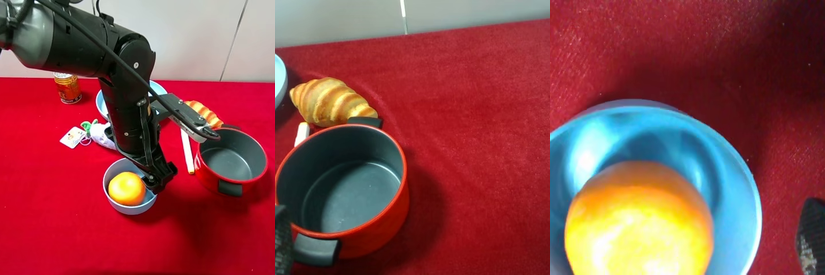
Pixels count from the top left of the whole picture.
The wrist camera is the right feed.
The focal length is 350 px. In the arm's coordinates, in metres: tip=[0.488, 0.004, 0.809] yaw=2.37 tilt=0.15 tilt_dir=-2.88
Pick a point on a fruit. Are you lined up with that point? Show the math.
Fruit: at (639, 221)
Going straight down, the gripper lands at: (645, 183)
Gap right in the image ≈ -0.004 m
Gap up in the image ≈ -0.013 m
Image right, in the arm's axes = (cos(yaw), sin(yaw)) = (cos(2.37), sin(2.37)) = (-0.717, 0.697)
Image up, in the arm's axes = (-sin(yaw), cos(yaw)) = (-0.697, -0.717)
Move = gap right × image right + gap up × image up = -0.004 × (-0.717, 0.697) + (-0.013) × (-0.697, -0.717) = (0.012, 0.007) m
Goal = tip + move = (0.488, 0.004) + (0.012, 0.007) = (0.500, 0.011) m
Distance to move = √(0.012² + 0.007²) = 0.014 m
Lined up (within 0.02 m)? 0.014 < 0.02, so yes
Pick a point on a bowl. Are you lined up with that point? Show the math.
Bowl: at (733, 171)
Going straight down, the gripper lands at: (645, 183)
Gap right in the image ≈ 0.045 m
Gap up in the image ≈ -0.001 m
Image right, in the arm's axes = (cos(yaw), sin(yaw)) = (cos(2.37), sin(2.37)) = (-0.717, 0.697)
Image up, in the arm's axes = (-sin(yaw), cos(yaw)) = (-0.697, -0.717)
Move = gap right × image right + gap up × image up = 0.045 × (-0.717, 0.697) + (-0.001) × (-0.697, -0.717) = (-0.032, 0.032) m
Goal = tip + move = (0.488, 0.004) + (-0.032, 0.032) = (0.456, 0.036) m
Distance to move = √((-0.032)² + 0.032²) = 0.045 m
Lined up (within 0.02 m)? 0.045 ≥ 0.02, so no
